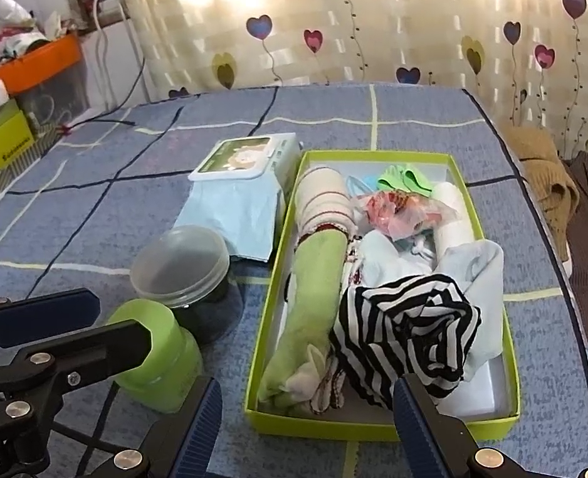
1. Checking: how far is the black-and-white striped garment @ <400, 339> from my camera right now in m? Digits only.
0.187
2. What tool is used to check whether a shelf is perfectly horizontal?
A spirit level.
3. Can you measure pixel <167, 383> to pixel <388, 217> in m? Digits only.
0.182
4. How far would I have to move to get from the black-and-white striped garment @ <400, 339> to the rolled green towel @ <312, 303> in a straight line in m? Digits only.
0.053
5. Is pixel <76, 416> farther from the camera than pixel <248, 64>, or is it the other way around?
pixel <248, 64>
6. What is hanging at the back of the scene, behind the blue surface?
It is a light-coloured curtain decorated with hearts.
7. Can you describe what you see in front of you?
A shallow box with a lime-green rim holds rolled and bundled cloths on a blue checked surface, with a few containers and a packet beside it and a heart-patterned curtain behind.
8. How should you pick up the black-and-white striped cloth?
Pinch a fold of the fabric gently and lift it slowly so it doesn't drag the other cloths along.
